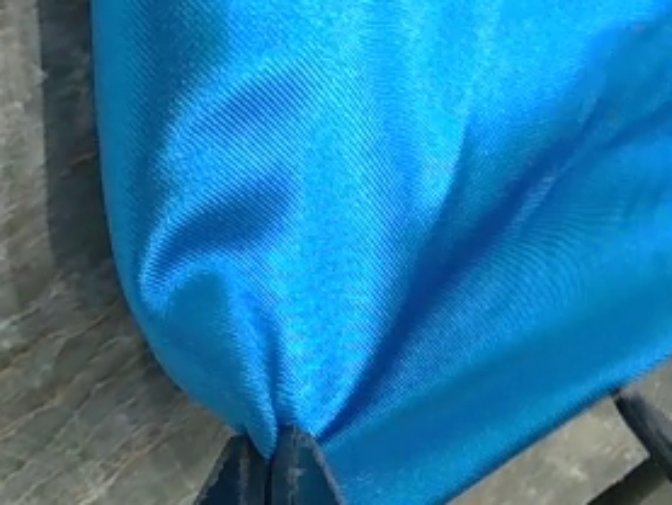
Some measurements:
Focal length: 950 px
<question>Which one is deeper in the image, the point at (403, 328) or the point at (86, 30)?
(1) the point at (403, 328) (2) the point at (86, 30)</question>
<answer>(1) the point at (403, 328)</answer>
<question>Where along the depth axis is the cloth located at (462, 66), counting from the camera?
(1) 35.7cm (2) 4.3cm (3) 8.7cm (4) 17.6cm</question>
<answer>(4) 17.6cm</answer>
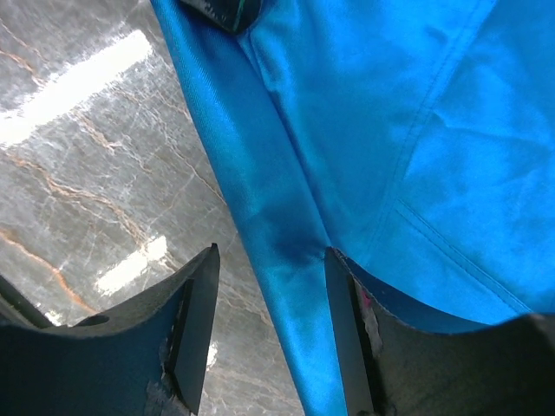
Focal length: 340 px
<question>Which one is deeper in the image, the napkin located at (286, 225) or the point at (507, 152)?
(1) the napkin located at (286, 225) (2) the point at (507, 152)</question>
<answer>(2) the point at (507, 152)</answer>
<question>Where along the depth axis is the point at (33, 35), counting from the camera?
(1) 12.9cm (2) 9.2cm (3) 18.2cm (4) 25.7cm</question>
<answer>(1) 12.9cm</answer>
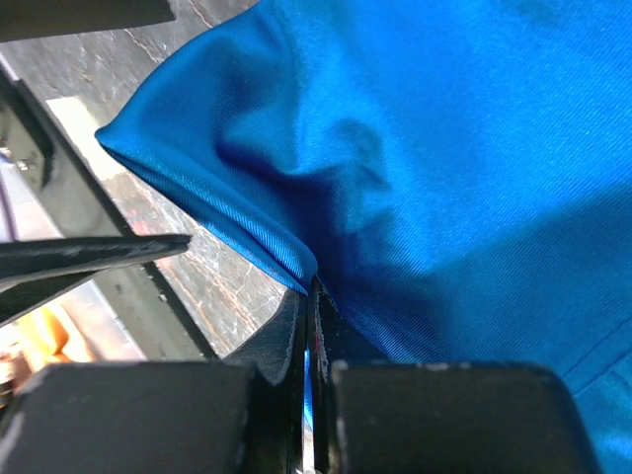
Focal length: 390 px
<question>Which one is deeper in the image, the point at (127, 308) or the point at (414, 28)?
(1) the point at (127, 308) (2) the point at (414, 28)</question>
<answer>(1) the point at (127, 308)</answer>
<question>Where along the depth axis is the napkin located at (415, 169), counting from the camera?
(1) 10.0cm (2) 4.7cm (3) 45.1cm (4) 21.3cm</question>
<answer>(1) 10.0cm</answer>
